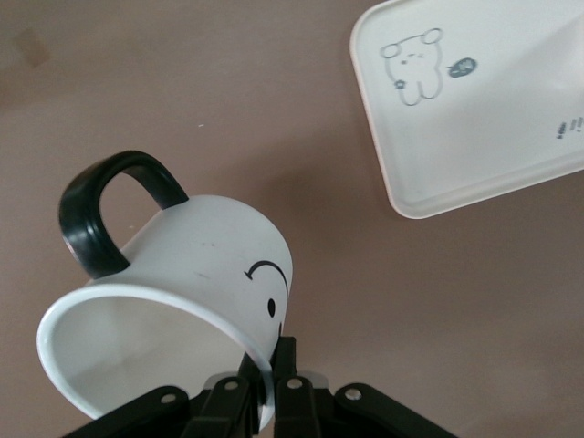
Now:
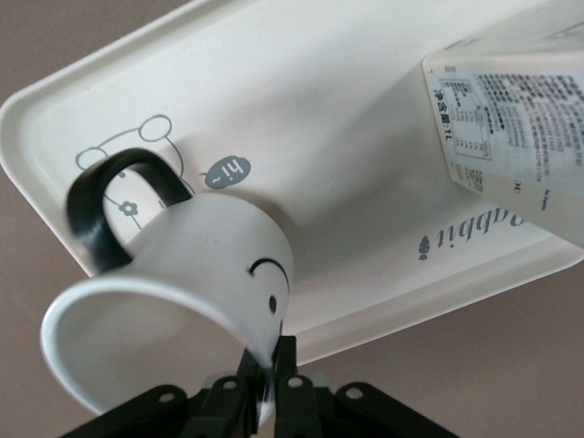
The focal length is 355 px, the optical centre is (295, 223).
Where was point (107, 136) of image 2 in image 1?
[403, 38]
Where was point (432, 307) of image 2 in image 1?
[561, 171]
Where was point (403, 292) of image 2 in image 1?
[543, 161]
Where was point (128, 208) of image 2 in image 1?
[399, 84]
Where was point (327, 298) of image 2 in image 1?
[496, 160]
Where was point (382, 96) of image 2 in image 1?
[560, 29]
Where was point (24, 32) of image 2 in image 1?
out of view
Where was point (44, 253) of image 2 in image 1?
[338, 110]
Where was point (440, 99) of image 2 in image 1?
out of view
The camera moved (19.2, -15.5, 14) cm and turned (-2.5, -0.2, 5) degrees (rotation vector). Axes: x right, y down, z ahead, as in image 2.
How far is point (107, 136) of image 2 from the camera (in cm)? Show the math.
Match in image 1: (403, 38)
Lens distortion: small
Corrected for the turn = (403, 38) rotated by (2.5, 0.2, -5) degrees = (389, 9)
Parallax in x = 389 − 107 = 282 px
Pixels from centre = 389 − 295 = 94 px
Depth = (focal length × move right − pixels from centre × move ahead) / parallax = (355 × 19.2 − 94 × 14) / 282 = (6816 − 1316) / 282 = 5500 / 282 = 19.5 cm
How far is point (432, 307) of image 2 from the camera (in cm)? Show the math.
Match in image 1: (561, 171)
Lens distortion: small
Corrected for the turn = (561, 171) rotated by (2.5, 0.2, -5) degrees = (559, 132)
Parallax in y = 132 − 307 = -175 px
Pixels from centre = 132 − 223 = -91 px
Depth = (focal length × move down − pixels from centre × move ahead) / parallax = (355 × (-15.5) − (-91) × 14) / (-175) = (-5502.5 − (-1274)) / (-175) = -4228.5 / (-175) = 24.2 cm
